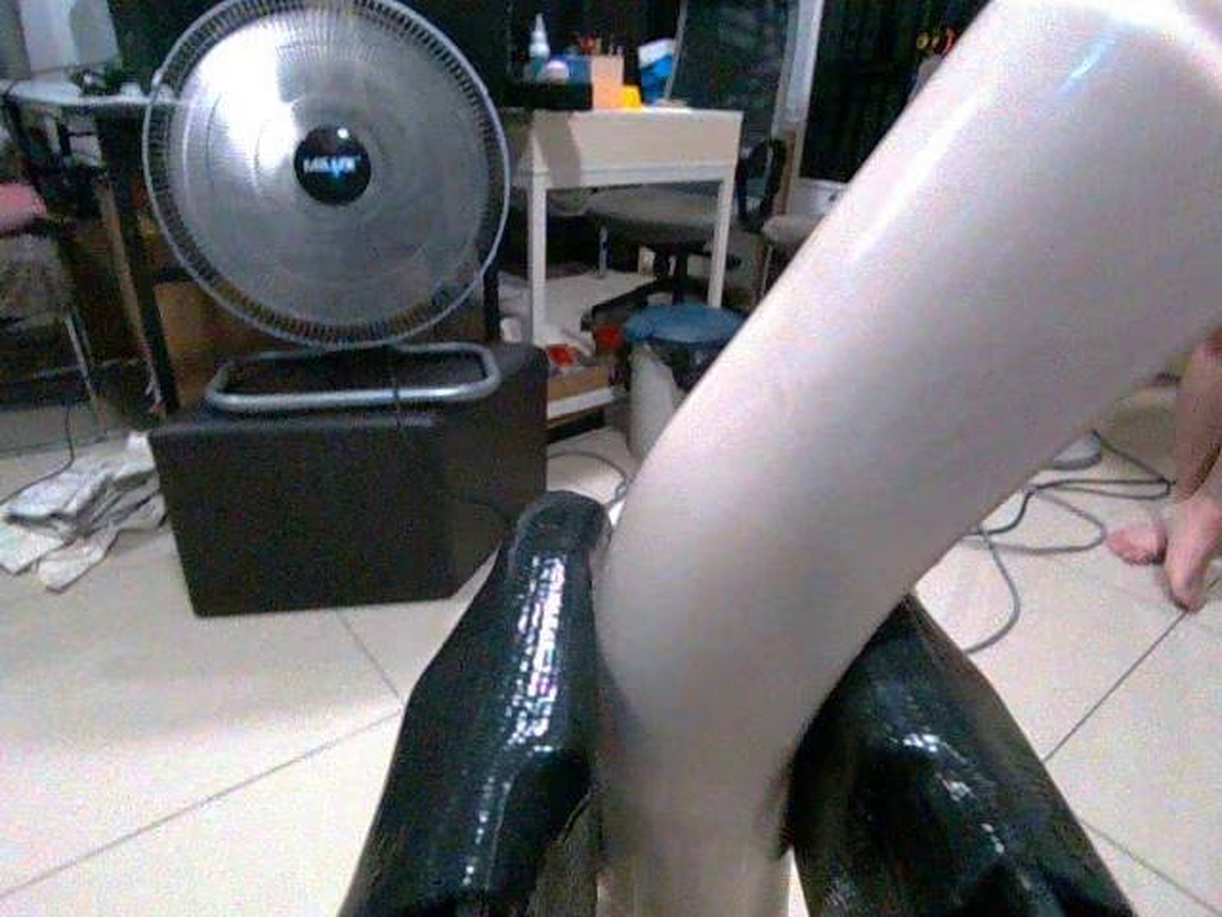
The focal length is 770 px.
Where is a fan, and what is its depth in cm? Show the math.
Position in the image: (329, 161)
Edges: (153, 206), (506, 206)
Size in the image = 506 - 153 = 353 px
Physical size ~ 41.1 cm
Distance from the camera = focal length * physical size / size in the image = 770 * 41.1 / 353 = 89.7 cm
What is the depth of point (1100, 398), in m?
0.061
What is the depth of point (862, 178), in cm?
6.2
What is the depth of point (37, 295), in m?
1.313
